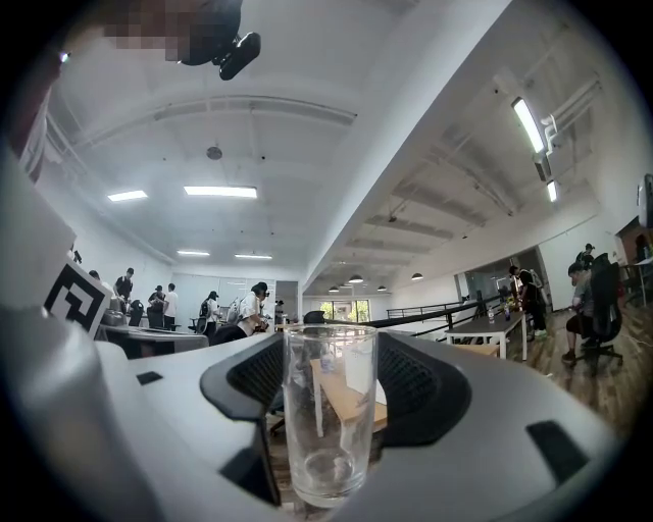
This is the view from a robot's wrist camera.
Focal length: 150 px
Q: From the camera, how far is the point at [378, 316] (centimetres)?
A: 738.2 centimetres
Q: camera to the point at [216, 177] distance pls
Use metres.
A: 2.677 metres
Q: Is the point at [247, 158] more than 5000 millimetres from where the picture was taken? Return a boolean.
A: False
